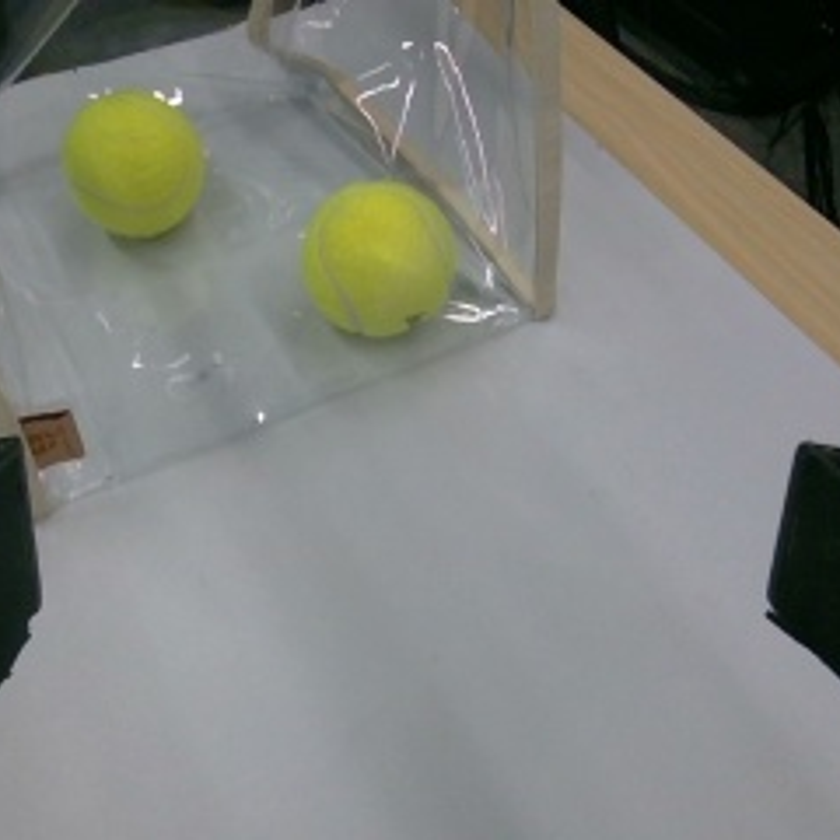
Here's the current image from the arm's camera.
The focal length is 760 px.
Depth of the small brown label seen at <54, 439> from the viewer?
Approx. 272 millimeters
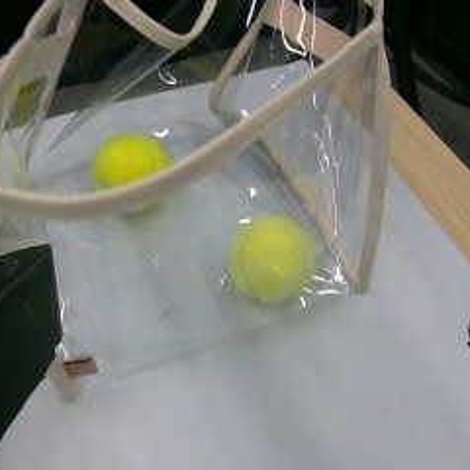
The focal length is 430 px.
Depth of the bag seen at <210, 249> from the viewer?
Approx. 370 millimeters
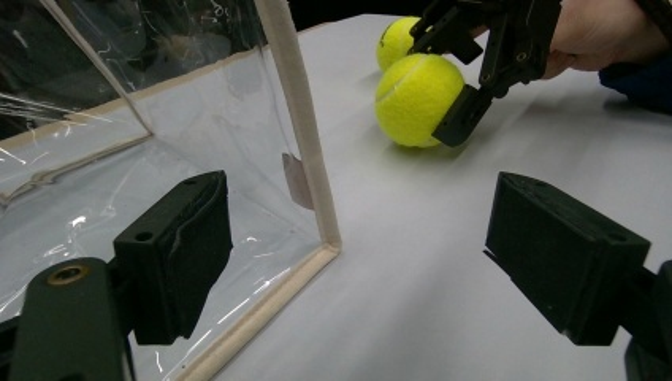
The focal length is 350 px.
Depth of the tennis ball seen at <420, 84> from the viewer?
Approx. 233 millimeters
